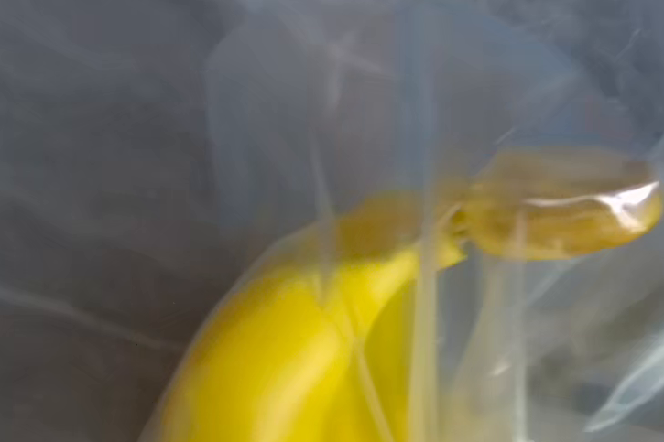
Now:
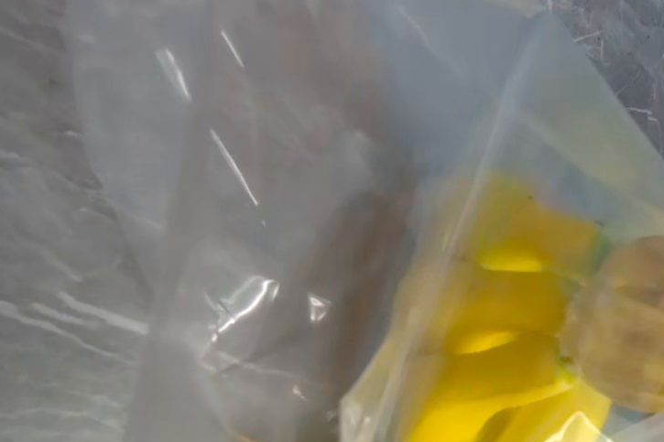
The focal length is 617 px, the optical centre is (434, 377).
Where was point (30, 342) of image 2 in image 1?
out of view
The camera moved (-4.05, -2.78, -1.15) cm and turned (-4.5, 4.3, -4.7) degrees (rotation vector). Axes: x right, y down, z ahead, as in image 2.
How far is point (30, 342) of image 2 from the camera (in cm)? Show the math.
In image 1: out of view, so can't triangulate
Estimated depth ≈ 13.4 cm
